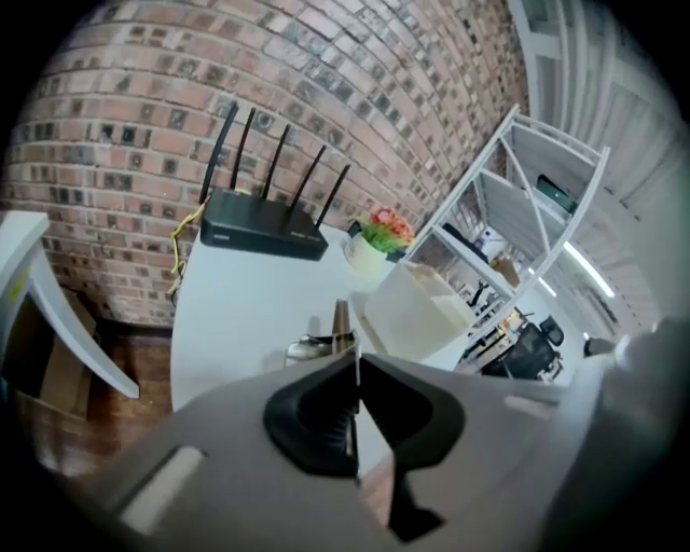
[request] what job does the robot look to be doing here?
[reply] It seems to be handling a small item at a white table, though the exact task isn't clear.
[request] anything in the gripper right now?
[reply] The jaws are over a shiny metallic item with a brownish upright piece, but it's unclear whether they're actually gripping it.
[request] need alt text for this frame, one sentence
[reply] Fisheye view past black gripper jaws of a white table with a black multi-antenna router and a potted flower, against a brick wall.
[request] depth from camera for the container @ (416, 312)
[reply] Roughly 0.211 m.
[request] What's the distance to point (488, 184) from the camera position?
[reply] Estimated at 0.690 m.
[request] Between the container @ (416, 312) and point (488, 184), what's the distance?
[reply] Best guess: 1.031 m.
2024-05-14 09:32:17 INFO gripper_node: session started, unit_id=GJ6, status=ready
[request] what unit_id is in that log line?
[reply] GJ6
